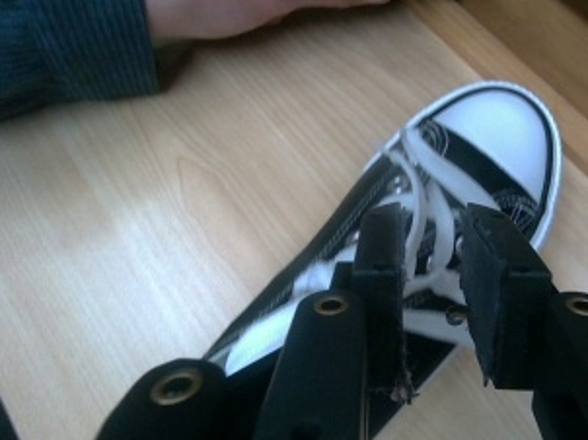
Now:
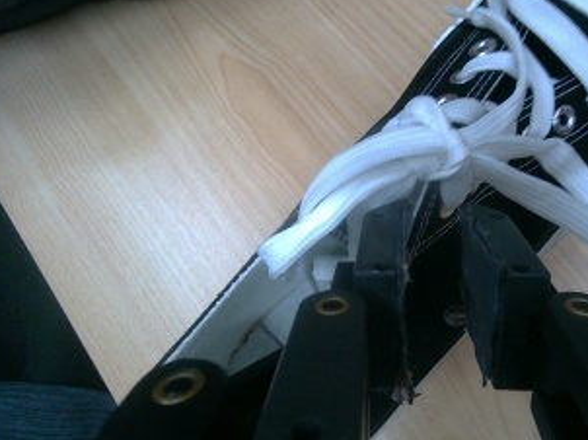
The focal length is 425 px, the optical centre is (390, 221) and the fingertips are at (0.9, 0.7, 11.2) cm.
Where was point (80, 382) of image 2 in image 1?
out of view
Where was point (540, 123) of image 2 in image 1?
[442, 253]
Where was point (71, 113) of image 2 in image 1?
[31, 206]
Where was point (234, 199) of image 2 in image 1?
[181, 295]
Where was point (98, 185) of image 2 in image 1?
[50, 277]
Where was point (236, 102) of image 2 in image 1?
[189, 202]
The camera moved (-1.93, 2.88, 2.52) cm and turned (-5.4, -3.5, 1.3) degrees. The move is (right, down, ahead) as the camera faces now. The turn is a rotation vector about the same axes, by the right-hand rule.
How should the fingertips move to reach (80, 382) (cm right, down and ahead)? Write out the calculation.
Match in image 1: out of view, so can't triangulate
Depth by eye ≈ 21.7 cm
Right of the camera ≈ -16.0 cm
Down from the camera ≈ 8.3 cm
Offset = (right, down, depth) − fingertips = (-16.0, 8.3, 21.7) − (0.9, 0.7, 11.2) = (-16.9, 7.6, 10.5) cm
If I closed now, would that point be between the fingertips? no
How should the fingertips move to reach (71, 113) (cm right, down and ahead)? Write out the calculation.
Match in image 1: (31, 206)
Lens distortion: small
With the camera's turn undone = (31, 206) rotated by (5.4, 3.5, -1.3) degrees = (71, 175)
Parallax in y = 175 − 113 = 62 px
Pixels from centre = 175 − 221 = -46 px
Depth = (focal length × move down − pixels from centre × move ahead) ÷ parallax = (425 × 2.88 − (-46) × 2.52) ÷ 62 = (1224 − (-115.92)) ÷ 62 = 1339.92 ÷ 62 = 21.6 cm
Right of the camera ≈ -16.4 cm
Down from the camera ≈ -5.5 cm
Offset = (right, down, depth) − fingertips = (-16.4, -5.5, 21.6) − (0.9, 0.7, 11.2) = (-17.3, -6.2, 10.4) cm
If I closed now, would that point be between the fingertips? no
